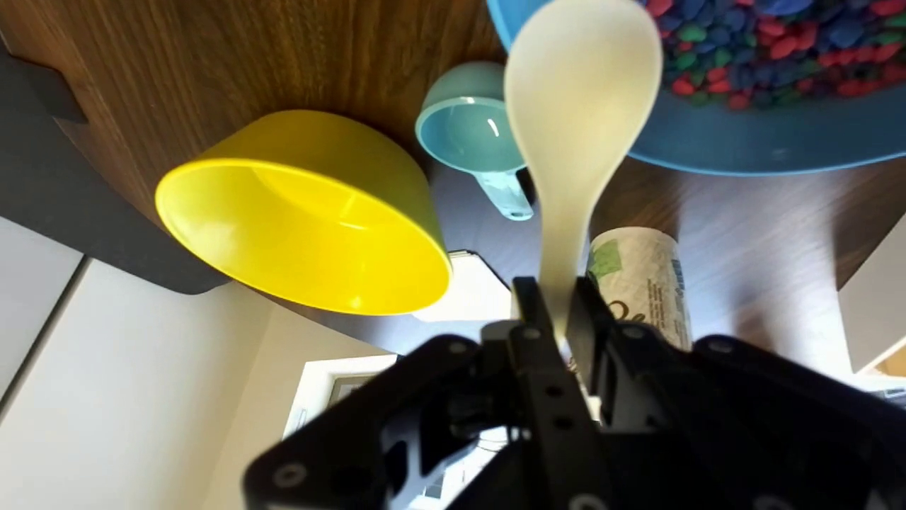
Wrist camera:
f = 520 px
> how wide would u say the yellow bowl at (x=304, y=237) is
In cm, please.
I'd put it at 14 cm.
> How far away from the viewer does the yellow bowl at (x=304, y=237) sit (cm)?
Around 39 cm.
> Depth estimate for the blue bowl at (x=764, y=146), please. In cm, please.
Depth: 19 cm.
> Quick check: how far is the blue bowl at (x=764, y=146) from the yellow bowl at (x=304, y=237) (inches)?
It comes to 12 in.
